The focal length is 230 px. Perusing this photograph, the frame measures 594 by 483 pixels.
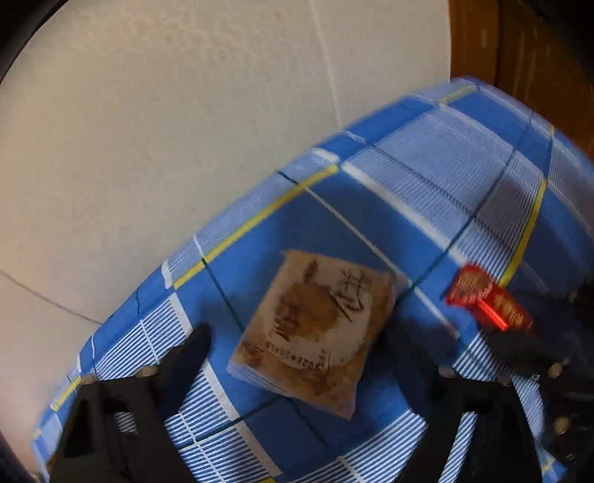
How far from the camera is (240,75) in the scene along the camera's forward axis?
0.14m

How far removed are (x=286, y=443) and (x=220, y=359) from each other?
0.07 metres

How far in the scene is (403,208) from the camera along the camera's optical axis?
0.15 m

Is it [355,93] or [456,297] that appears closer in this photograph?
[456,297]

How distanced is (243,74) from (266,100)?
0.04m

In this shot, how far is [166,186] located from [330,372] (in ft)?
0.62

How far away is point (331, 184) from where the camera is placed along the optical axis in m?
0.17

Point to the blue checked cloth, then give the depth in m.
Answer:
(427, 186), 0.151 m

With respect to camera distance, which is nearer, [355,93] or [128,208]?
[128,208]

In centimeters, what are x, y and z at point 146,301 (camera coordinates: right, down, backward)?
(-13.1, 3.7, -16.6)

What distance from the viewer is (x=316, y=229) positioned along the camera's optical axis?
0.514 feet

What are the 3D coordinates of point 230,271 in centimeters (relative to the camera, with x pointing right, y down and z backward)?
(-4.6, 0.9, -15.9)

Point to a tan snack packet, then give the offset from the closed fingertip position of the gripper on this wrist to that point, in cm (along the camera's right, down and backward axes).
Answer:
(315,331), offset (1.0, 0.0, 2.3)

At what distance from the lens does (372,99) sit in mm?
234

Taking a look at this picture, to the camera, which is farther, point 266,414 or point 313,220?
point 313,220

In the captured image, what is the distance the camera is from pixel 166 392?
0.07 metres

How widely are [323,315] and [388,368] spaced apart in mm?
50

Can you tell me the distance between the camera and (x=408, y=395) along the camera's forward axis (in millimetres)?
76

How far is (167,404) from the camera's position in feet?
0.21
